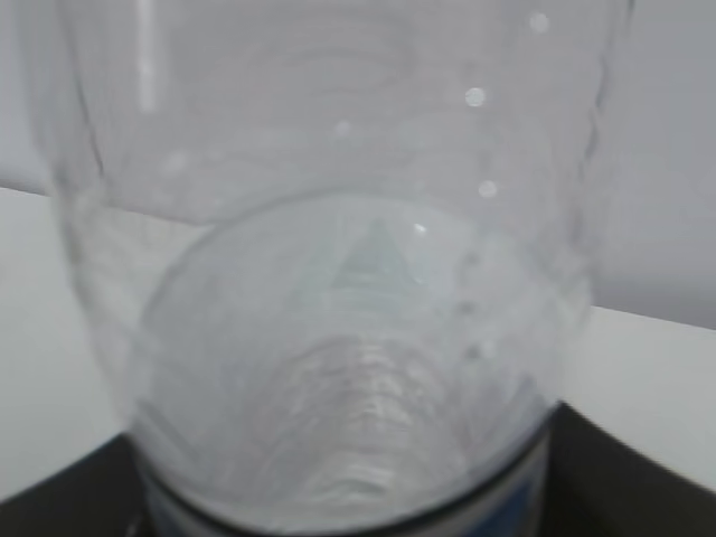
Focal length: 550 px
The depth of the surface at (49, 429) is 28 cm.
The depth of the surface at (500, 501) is 9 cm.
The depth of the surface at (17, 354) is 34 cm.
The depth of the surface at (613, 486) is 6 cm.
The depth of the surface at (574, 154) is 37 cm.
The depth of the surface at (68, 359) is 33 cm.
